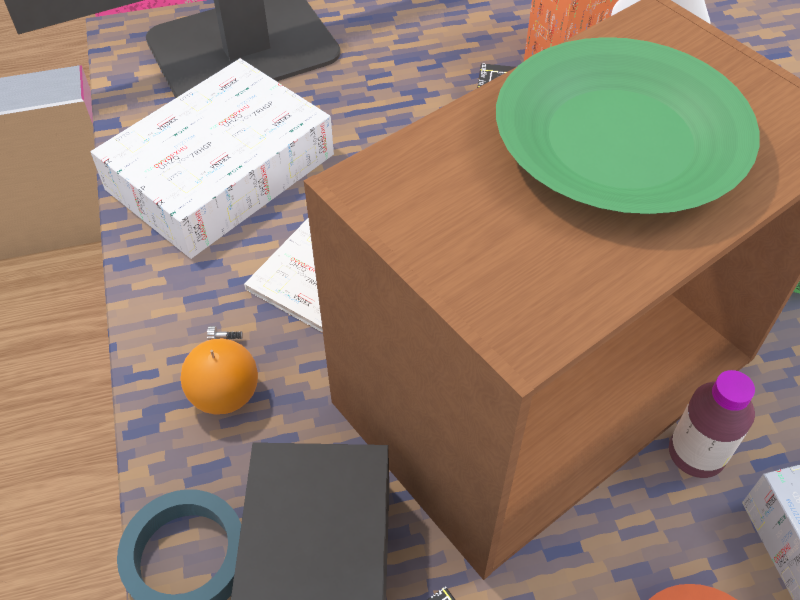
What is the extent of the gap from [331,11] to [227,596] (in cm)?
79.4

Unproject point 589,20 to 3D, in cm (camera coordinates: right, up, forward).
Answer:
(22.1, 32.7, 102.5)

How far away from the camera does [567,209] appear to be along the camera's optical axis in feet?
1.88

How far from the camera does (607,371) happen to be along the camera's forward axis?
83.2cm

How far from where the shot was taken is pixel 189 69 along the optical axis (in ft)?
3.61

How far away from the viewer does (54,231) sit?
202.2 centimetres

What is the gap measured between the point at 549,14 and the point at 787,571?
656 millimetres

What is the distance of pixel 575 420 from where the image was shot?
0.80m

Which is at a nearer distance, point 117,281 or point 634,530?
point 634,530

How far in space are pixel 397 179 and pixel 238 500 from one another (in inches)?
13.33

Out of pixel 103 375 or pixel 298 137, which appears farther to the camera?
pixel 103 375

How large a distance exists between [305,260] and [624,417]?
355mm

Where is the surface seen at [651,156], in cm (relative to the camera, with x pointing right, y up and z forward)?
(17.1, 9.8, 59.7)

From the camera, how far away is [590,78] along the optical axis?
64.0 centimetres

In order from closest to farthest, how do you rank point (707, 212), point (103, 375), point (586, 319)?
1. point (586, 319)
2. point (707, 212)
3. point (103, 375)

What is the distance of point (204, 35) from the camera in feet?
3.75

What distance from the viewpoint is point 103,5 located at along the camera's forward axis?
3.311ft
